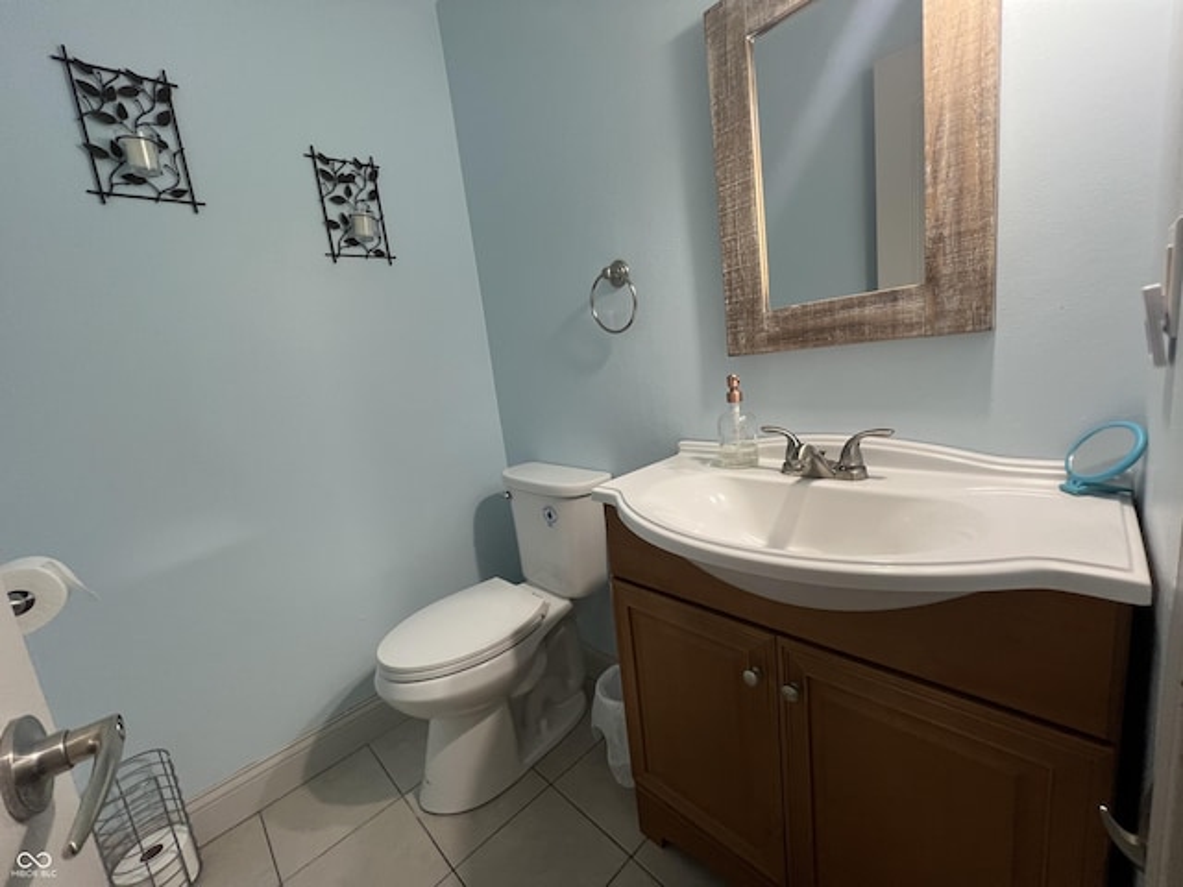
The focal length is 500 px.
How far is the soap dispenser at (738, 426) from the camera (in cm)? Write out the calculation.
Opposite edges: (737, 375), (737, 467)
Real span ≈ 20.3 cm
Span in pixels = 467 - 375 = 92 px
Depth = focal length × real span / span in pixels = 500 × 20.3 / 92 = 110.3 cm
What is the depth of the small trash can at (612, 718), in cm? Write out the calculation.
Opposite edges: (611, 665), (625, 788)
Real span ≈ 33.0 cm
Span in pixels = √((625 - 611)² + (788 - 665)²) = 124 px
Depth = focal length × real span / span in pixels = 500 × 33.0 / 124 = 133.1 cm
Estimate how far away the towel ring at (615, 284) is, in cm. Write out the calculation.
Opposite edges: (615, 259), (615, 335)
Real span ≈ 20.1 cm
Span in pixels = 335 - 259 = 76 px
Depth = focal length × real span / span in pixels = 500 × 20.1 / 76 = 132.2 cm
